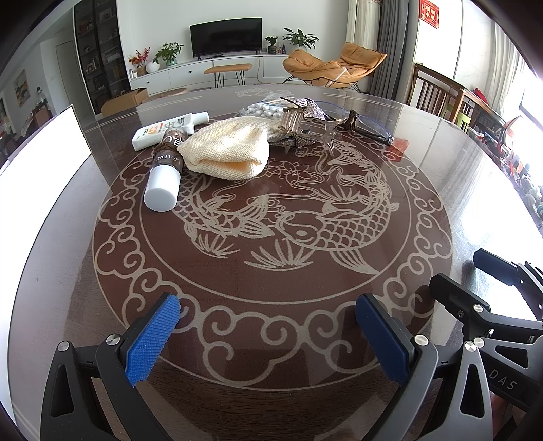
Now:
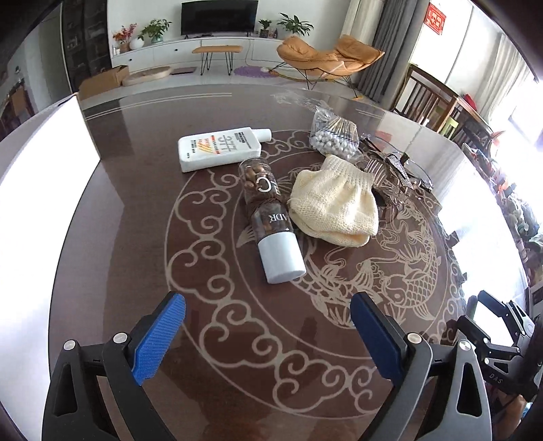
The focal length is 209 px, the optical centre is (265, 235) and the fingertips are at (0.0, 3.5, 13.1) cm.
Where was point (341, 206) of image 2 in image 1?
[217, 139]
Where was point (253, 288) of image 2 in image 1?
[143, 216]
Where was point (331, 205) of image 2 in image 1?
[208, 141]
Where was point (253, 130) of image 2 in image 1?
[193, 114]
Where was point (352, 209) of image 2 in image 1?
[229, 141]
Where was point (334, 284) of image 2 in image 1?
[213, 214]
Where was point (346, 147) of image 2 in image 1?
[275, 111]
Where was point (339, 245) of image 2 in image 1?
[223, 178]
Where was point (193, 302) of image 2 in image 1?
[104, 227]
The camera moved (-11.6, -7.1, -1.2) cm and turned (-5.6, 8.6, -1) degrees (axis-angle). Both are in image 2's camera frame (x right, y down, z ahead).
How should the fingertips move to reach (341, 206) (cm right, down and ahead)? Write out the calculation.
Match in image 1: (217, 139)
Lens distortion: small
Without the rotation = (217, 139) rotated by (5.6, -8.6, 1) degrees = (181, 106)
Disparity in x = 181 - 341 = -160 px
Pixels from centre = 181 - 265 = -84 px
Depth = (focal length · move right - pixels from centre · move ahead) / disparity = (209 · (-11.6) - (-84) · (-1.2)) / (-160) = (-2424.4 - 100.8) / (-160) = -2525.2 / (-160) = 15.8 cm
Right of the camera ≈ 6.1 cm
Down from the camera ≈ -2.3 cm
From the fingertips = (right, down, depth) - fingertips = (6.1, -2.3, 15.8) - (0.0, 3.5, 13.1) = (6.1, -5.8, 2.7) cm
Between the fingers? no
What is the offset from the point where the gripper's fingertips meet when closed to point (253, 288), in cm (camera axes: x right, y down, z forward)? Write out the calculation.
Match in image 1: (143, 216)
Lens distortion: too large to triangulate
Estimated depth ≈ 14.8 cm
Right of the camera = (x - centre x) · depth / focal length = (253 - 265) · 14.8 / 209 = -0.8 cm
Down from the camera = (y - centre y) · depth / focal length = (288 - 235) · 14.8 / 209 = 3.8 cm
From the fingertips = (right, down, depth) - fingertips = (-0.8, 3.8, 14.8) - (0.0, 3.5, 13.1) = (-0.8, 0.3, 1.7) cm
Between the fingers? no
